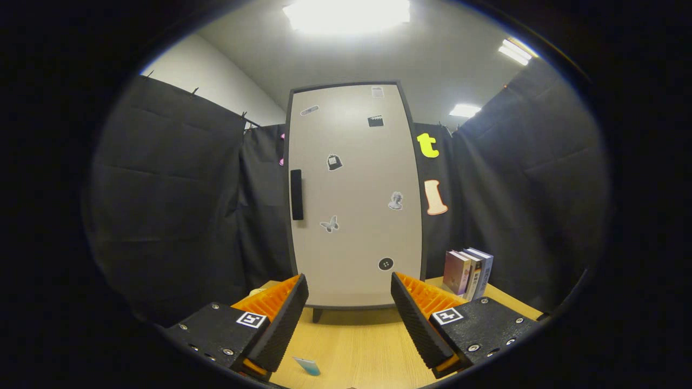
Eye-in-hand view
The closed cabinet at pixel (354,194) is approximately 35 cm in width.
